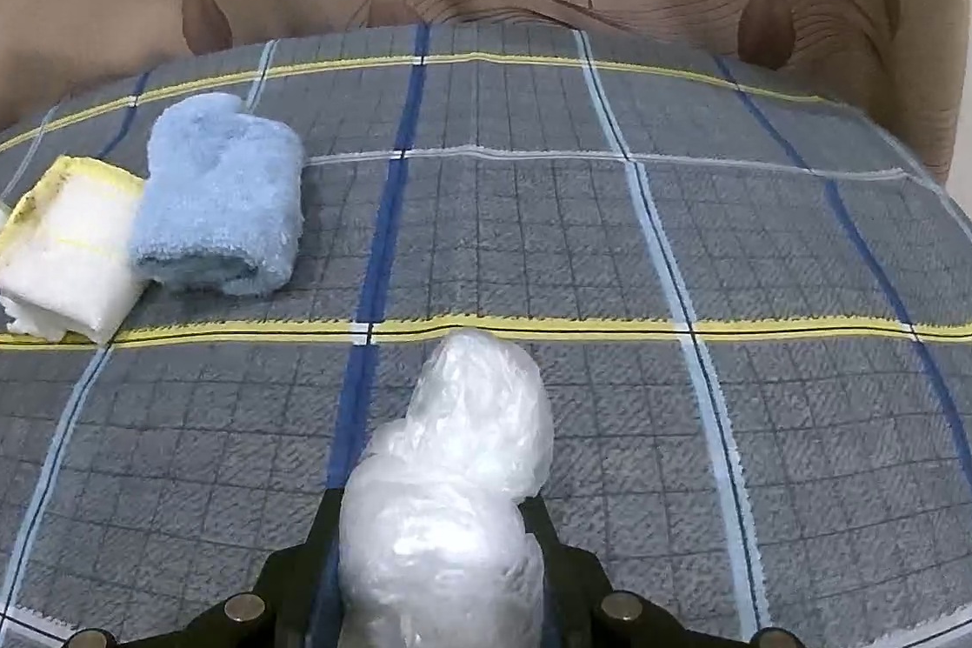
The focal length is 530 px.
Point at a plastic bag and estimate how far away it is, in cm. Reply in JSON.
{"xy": [437, 553], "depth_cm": 8.9}
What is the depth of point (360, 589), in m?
0.090
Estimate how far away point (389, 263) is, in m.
0.189
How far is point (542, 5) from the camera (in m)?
0.308
